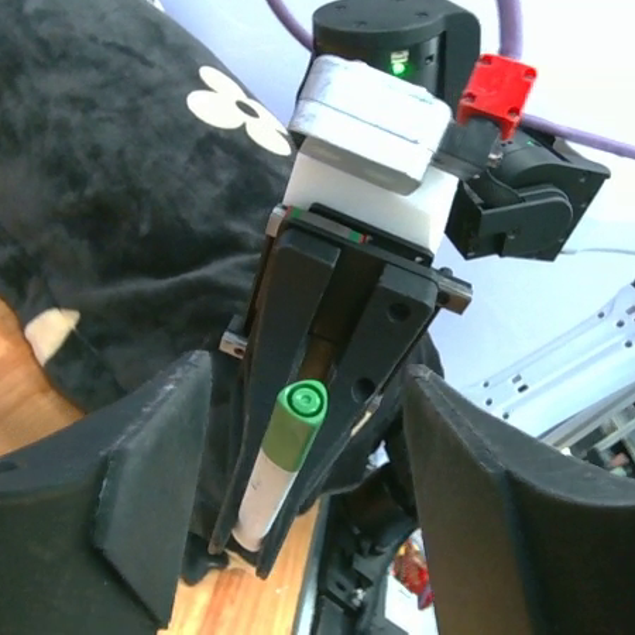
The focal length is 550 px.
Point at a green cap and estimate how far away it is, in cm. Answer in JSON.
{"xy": [301, 408], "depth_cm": 13.1}
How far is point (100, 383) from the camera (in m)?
0.389
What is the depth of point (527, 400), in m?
0.445
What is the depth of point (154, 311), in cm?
37.9
